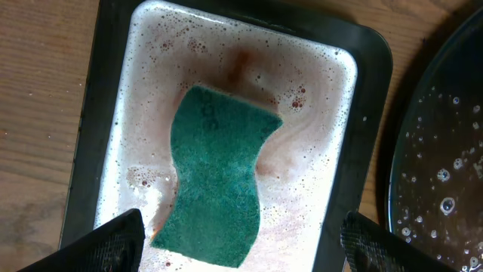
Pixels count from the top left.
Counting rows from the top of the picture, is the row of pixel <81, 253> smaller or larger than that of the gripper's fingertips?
larger
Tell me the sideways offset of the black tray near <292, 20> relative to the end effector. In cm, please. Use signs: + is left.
-3.7
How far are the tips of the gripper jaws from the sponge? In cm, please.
9.0
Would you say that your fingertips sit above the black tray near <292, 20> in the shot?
no
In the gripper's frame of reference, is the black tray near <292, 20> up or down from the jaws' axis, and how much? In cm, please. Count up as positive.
7.0
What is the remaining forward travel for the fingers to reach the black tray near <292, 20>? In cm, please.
12.8
